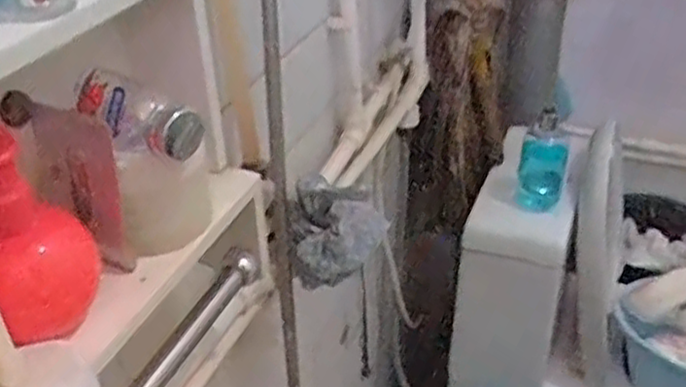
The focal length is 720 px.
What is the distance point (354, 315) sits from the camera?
1166mm

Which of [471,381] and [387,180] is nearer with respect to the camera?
[387,180]

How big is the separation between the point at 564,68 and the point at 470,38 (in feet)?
2.379

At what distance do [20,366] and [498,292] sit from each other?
3.138 ft

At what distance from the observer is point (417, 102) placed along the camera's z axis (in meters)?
1.119

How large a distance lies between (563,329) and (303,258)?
0.700 meters

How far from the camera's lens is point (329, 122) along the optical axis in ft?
2.998

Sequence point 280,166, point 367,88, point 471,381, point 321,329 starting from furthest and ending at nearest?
point 471,381 > point 321,329 > point 367,88 > point 280,166

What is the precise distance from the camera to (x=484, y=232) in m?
1.154

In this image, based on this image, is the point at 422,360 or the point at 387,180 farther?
the point at 422,360

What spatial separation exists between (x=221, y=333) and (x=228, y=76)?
0.228m

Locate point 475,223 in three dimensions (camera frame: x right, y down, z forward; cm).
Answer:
(21.4, 4.8, 116.1)

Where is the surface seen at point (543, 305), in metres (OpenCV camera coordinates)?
(0.328, 0.184, 1.178)

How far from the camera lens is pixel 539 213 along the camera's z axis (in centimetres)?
117.4

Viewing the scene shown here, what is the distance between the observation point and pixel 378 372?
134.4 cm

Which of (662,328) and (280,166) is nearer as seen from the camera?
(280,166)

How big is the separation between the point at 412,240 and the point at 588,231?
0.320 metres

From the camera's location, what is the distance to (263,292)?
69.3cm

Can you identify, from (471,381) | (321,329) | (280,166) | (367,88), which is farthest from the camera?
(471,381)

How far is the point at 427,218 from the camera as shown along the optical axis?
120.1cm

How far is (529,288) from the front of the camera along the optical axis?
3.841ft

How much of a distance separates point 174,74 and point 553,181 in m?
0.820

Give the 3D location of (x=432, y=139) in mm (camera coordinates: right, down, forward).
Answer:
(144, -86, 1150)
